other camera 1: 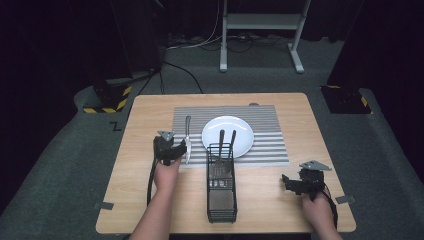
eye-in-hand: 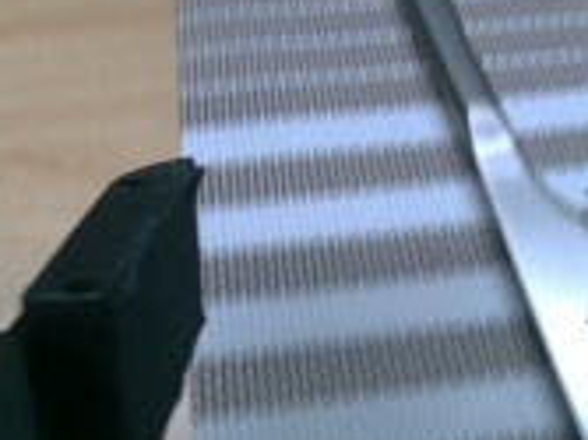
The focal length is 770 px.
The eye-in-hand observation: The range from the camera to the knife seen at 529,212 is 0.160 m.
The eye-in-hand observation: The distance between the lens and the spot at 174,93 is 0.184 m.
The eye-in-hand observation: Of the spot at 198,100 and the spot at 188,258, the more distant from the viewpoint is the spot at 198,100.
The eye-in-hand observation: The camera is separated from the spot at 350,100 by 0.181 m.
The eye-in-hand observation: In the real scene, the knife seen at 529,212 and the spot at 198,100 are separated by 0.080 m, point to point.
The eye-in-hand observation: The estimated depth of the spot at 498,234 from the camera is 0.159 m.
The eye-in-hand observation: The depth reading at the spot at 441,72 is 0.182 m.
